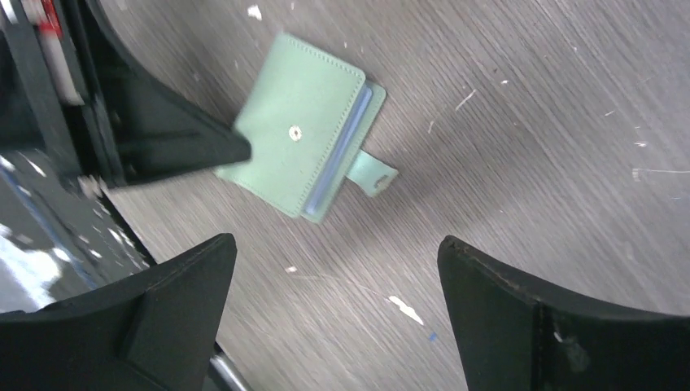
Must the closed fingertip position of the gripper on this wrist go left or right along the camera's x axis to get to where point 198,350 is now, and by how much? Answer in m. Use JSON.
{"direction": "left", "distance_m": 0.042}

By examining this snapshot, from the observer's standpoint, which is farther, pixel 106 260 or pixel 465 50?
pixel 106 260

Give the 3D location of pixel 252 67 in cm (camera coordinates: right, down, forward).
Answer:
(-6.2, -9.3, 24.6)

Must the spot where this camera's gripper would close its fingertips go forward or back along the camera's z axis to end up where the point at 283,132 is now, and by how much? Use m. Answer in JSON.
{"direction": "forward", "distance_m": 0.081}

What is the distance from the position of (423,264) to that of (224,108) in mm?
181

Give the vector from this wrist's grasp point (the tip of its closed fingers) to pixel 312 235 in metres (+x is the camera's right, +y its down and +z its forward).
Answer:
(-0.018, 0.008, 0.109)

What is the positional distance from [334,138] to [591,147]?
0.16 m

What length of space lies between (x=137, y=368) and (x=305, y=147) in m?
0.17

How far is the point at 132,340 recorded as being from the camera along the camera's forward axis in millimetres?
77

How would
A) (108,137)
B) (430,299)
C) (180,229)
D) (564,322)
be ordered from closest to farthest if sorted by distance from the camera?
(564,322), (108,137), (430,299), (180,229)

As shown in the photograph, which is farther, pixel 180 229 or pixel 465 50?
pixel 180 229

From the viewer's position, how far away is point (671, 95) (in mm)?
197

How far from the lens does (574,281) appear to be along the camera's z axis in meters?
0.23

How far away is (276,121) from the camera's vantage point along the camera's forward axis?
0.23 metres

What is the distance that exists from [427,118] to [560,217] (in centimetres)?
10.5

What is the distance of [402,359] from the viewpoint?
261 mm

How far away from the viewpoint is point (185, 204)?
27.7cm

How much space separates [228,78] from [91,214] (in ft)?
0.56

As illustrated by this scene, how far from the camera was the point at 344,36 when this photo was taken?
229 mm

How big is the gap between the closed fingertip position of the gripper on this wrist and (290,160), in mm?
97

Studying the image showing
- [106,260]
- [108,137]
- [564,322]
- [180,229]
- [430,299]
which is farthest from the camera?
[106,260]

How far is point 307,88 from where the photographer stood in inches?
8.75

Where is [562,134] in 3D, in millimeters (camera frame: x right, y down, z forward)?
(135, -40, 212)

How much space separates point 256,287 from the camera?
10.89 inches

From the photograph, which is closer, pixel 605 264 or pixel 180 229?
pixel 605 264

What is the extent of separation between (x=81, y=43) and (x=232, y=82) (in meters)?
0.10

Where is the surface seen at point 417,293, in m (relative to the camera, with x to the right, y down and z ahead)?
(0.054, 0.067, 0.250)
